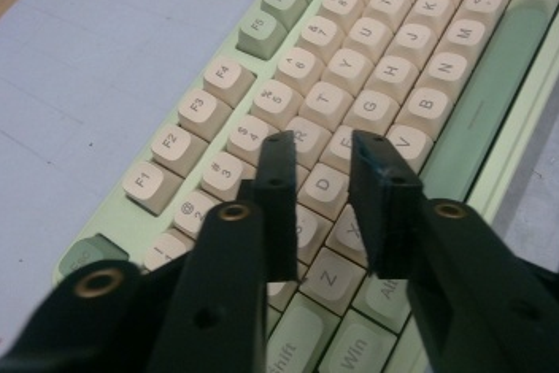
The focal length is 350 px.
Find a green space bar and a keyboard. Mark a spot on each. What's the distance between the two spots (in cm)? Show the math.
Green space bar: pixel (478, 115), depth ≈ 12.8 cm
Keyboard: pixel (424, 67), depth ≈ 14.6 cm
Gap across the image ≈ 2.8 cm
Depth gap = 14.6 - 12.8 = 1.8 cm
Distance = √(gap across the image² + depth gap²) = √(2.8² + 1.8²) = 3.3 cm
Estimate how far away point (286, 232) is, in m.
0.080
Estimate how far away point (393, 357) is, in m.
0.110
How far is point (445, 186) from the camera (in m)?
0.122
